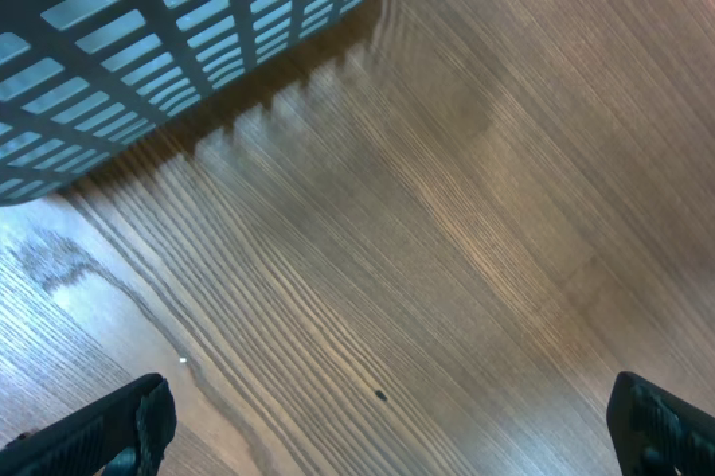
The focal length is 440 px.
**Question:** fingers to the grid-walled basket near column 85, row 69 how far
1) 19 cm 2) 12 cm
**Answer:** 1

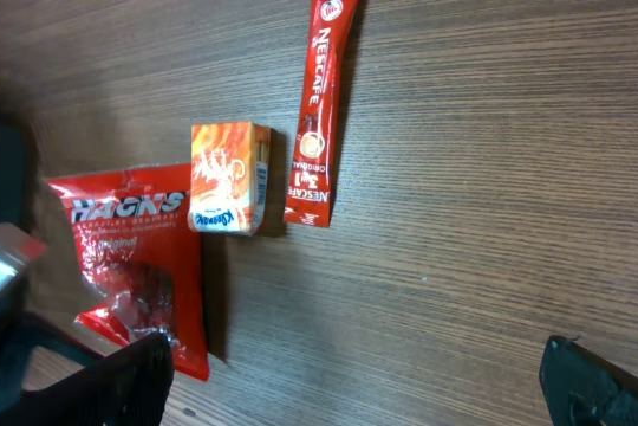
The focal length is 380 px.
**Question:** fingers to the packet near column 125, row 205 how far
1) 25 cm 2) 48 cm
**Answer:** 1

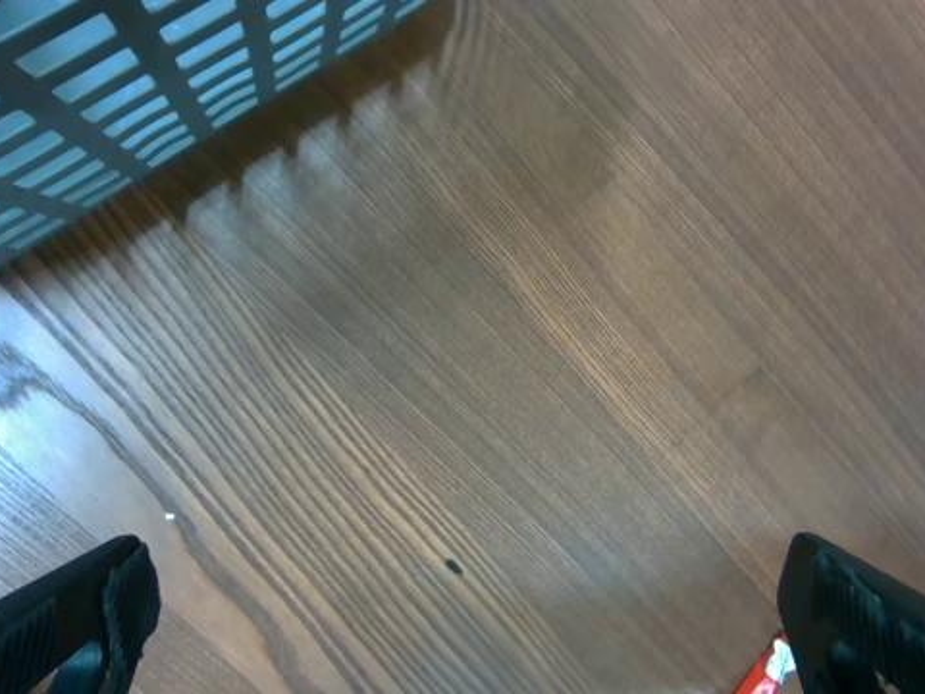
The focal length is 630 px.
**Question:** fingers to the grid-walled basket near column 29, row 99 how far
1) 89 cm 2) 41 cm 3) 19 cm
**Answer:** 3

